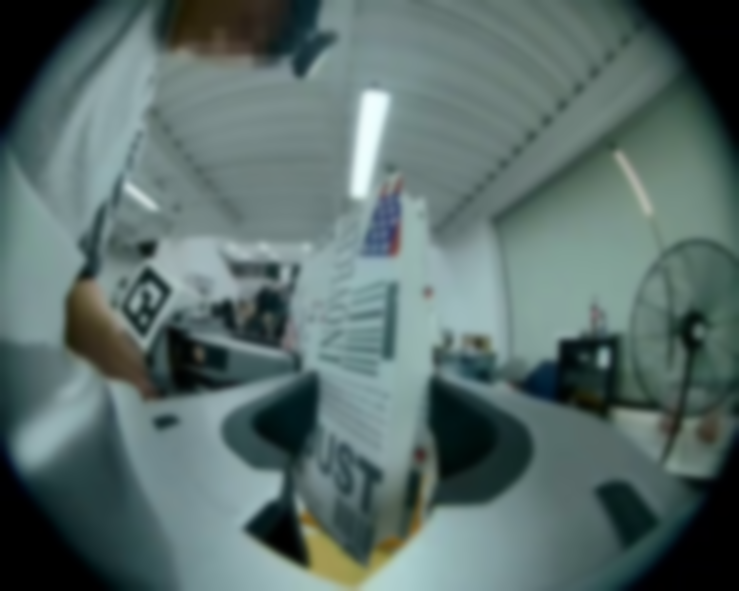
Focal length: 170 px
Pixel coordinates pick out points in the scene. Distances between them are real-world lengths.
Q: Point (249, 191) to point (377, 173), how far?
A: 1.63m
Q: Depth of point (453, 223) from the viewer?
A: 2.54m
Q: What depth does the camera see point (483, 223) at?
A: 1.98m
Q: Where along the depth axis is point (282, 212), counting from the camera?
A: 2.42m
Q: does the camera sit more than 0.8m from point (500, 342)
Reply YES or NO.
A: YES
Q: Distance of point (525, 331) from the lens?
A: 1.54m
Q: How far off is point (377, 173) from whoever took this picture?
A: 1.73m
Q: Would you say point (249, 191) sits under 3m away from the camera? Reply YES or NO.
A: YES
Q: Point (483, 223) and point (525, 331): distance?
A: 1.43m
